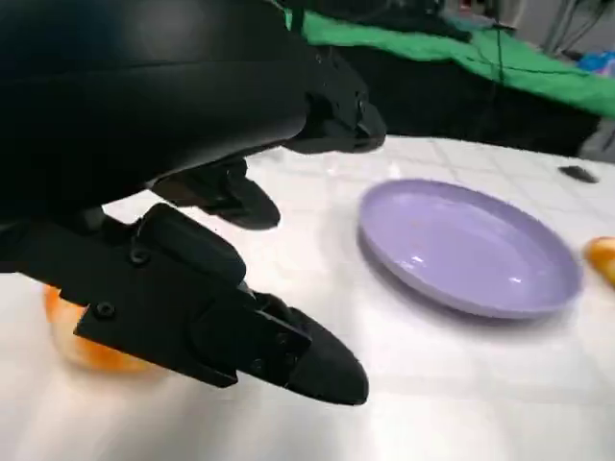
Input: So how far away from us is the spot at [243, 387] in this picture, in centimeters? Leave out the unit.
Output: 20.5
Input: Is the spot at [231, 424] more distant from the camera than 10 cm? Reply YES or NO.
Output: YES.
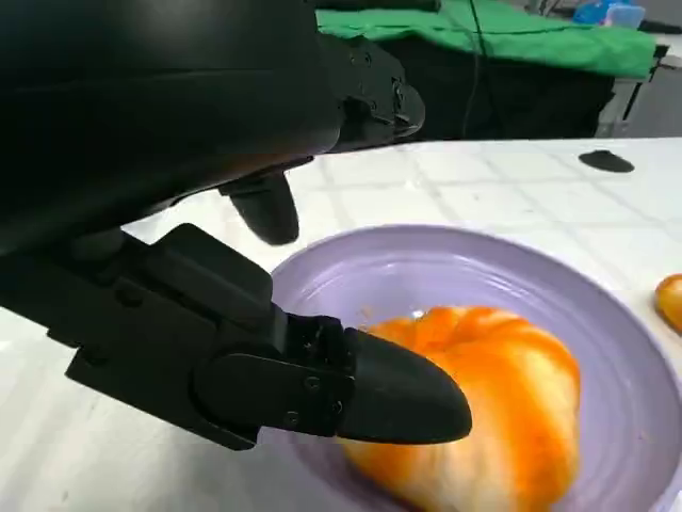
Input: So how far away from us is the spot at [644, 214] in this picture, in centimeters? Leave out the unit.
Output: 36.8
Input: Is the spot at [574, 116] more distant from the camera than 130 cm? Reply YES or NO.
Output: NO.
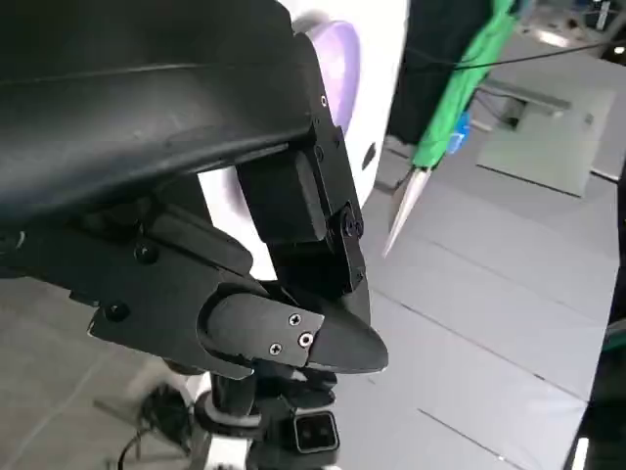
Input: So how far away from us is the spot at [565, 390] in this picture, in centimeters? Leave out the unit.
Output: 162.7
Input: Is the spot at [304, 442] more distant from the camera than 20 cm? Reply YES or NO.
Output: YES.
